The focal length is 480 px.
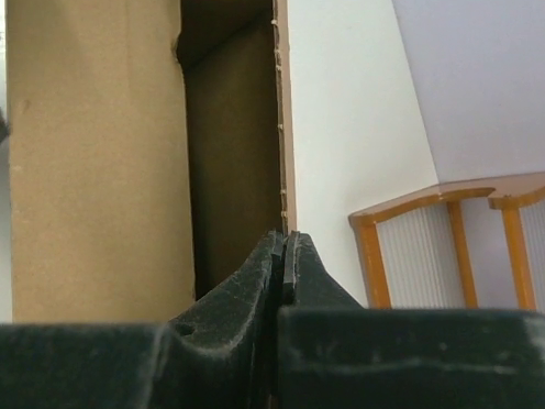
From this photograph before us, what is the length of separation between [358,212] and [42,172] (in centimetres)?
37.8

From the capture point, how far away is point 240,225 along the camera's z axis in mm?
187

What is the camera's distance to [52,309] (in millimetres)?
164

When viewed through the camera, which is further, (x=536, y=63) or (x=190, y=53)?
(x=536, y=63)

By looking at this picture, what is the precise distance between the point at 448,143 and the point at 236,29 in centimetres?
43.8

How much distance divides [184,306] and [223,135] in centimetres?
6.9

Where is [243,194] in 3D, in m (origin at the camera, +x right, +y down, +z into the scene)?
(-0.011, -0.004, 0.187)

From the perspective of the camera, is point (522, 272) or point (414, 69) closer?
point (522, 272)

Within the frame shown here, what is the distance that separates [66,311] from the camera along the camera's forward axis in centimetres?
16.5

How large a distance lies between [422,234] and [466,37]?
233 millimetres

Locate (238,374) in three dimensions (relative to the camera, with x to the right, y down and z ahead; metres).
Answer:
(-0.003, 0.017, 0.048)

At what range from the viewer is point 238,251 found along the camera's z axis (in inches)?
7.32

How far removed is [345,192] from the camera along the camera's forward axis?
0.50m

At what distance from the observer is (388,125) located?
0.55m

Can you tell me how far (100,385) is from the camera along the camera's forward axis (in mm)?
33

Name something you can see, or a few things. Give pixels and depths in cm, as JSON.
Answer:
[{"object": "box", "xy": [97, 142], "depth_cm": 16.9}, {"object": "rack", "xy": [537, 197], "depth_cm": 41.3}]

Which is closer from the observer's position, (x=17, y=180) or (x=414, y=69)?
(x=17, y=180)

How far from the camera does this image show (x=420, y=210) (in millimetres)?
565
